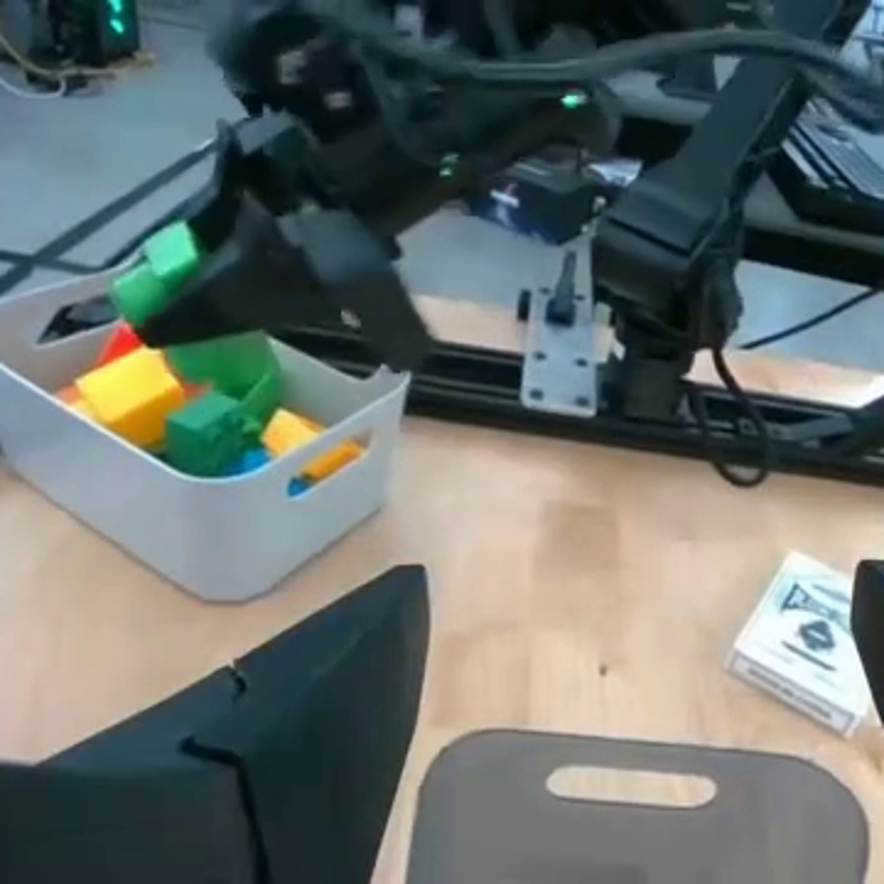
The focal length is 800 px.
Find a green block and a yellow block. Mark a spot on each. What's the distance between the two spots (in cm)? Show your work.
Green block: pixel (205, 428), depth ~ 37.0 cm
Yellow block: pixel (133, 394), depth ~ 37.8 cm
Gap across the image ~ 4.2 cm
Depth gap = 37.8 - 37.0 = 0.8 cm
Distance = sqrt(gap across the image**2 + depth gap**2) = sqrt(4.2**2 + 0.8**2) = 4.3 cm
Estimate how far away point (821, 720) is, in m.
0.373
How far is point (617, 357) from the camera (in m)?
0.537
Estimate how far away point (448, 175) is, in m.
0.315
